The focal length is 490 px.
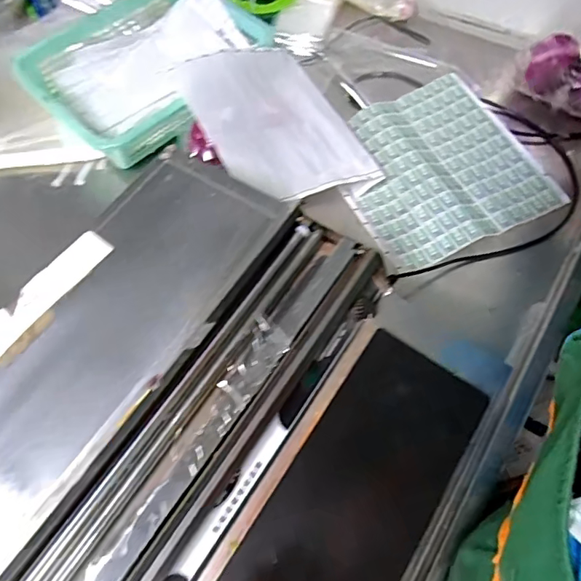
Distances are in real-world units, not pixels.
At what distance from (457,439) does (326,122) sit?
0.523 m

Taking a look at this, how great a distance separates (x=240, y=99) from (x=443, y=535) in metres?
0.613

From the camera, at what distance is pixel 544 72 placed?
816 mm

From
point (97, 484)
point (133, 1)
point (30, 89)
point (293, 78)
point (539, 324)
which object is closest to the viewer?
point (97, 484)

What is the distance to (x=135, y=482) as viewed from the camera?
400 mm

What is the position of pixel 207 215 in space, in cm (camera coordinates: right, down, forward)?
(-8.8, -7.9, 51.8)

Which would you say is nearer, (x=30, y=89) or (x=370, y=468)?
(x=370, y=468)

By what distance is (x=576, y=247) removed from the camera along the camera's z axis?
682 millimetres

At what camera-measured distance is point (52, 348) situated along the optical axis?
1.424ft

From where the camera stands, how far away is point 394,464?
466 mm

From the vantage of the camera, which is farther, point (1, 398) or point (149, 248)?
point (149, 248)

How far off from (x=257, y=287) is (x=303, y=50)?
0.624m

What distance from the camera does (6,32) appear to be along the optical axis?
1008 mm

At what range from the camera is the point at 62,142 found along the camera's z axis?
0.810m

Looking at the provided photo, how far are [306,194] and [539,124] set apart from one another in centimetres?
45.1

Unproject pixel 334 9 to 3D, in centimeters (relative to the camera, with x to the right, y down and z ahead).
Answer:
(8.6, -56.2, 99.4)

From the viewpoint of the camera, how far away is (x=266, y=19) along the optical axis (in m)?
0.972

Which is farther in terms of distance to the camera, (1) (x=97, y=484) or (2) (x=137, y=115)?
(2) (x=137, y=115)

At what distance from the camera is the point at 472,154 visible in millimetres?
794

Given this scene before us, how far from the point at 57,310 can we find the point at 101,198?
1.246ft

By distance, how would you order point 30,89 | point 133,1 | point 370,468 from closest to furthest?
point 370,468 → point 30,89 → point 133,1

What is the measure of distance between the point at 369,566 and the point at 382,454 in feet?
0.306

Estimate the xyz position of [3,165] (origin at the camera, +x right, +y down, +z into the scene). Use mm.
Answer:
(-488, -212, 797)
